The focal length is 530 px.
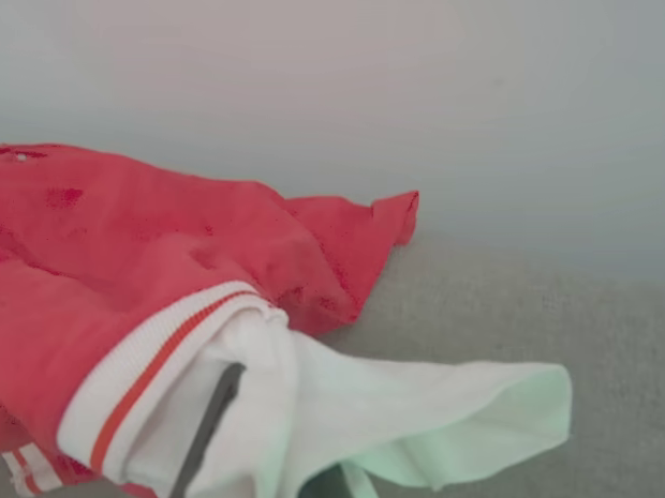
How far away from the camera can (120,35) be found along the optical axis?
1.190 feet

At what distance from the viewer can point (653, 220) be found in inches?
16.47

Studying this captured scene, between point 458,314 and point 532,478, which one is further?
point 458,314

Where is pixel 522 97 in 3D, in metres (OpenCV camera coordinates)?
(0.116, -0.093, 0.357)

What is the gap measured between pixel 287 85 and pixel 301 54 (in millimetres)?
28

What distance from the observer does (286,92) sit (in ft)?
1.25

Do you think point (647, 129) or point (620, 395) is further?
point (647, 129)

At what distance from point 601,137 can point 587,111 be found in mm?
23

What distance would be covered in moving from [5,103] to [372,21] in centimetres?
32.4

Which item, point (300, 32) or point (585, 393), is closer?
point (585, 393)

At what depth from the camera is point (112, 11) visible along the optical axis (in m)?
0.35

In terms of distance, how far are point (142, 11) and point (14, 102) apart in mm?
177

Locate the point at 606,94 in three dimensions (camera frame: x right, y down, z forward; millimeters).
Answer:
(160, -91, 346)

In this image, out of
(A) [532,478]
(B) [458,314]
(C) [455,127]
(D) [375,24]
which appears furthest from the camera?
(C) [455,127]

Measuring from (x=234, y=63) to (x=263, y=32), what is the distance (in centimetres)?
3.4

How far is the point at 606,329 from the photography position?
0.869ft

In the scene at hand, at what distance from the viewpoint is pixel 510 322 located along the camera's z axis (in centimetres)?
26.6

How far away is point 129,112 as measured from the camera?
422 mm

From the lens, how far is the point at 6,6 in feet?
1.17

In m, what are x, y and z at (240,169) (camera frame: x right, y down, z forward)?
(-0.078, -0.067, 0.452)

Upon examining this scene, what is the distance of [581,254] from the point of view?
1.504ft

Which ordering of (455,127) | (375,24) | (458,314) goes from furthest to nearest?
(455,127) > (375,24) > (458,314)

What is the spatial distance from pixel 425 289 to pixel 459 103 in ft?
0.49
